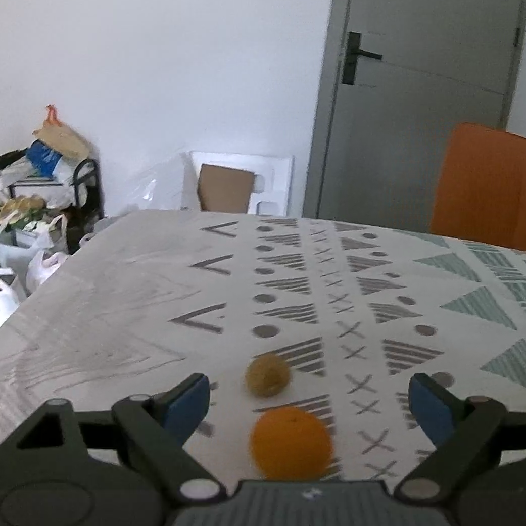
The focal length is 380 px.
Q1. Planning a pinch grasp on the small round brownish-yellow fruit at (268,373): how wide is it? Use millimetres. No need to be exact. Answer in JSON.
A1. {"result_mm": 28}

Q2. Which of the smooth round orange at (290,443) and the small round brownish-yellow fruit at (268,373) is the camera farther from? Answer in JSON.
A2. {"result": "small round brownish-yellow fruit"}

